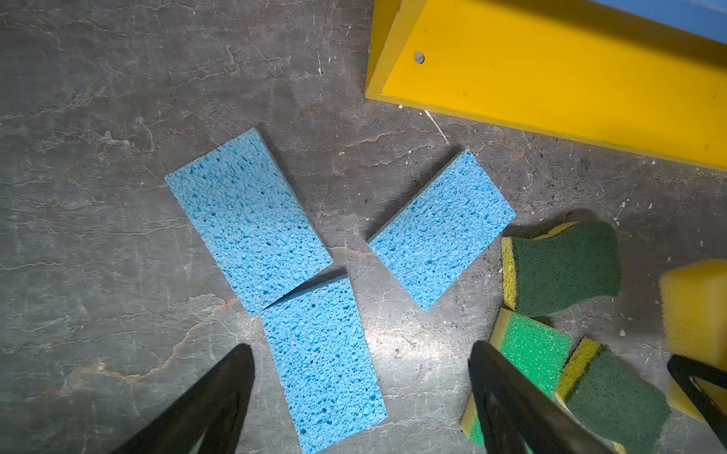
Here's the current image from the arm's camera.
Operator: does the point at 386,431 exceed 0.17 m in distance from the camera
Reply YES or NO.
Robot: YES
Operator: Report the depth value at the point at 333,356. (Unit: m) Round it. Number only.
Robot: 0.21
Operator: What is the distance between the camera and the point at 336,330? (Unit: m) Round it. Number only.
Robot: 0.21
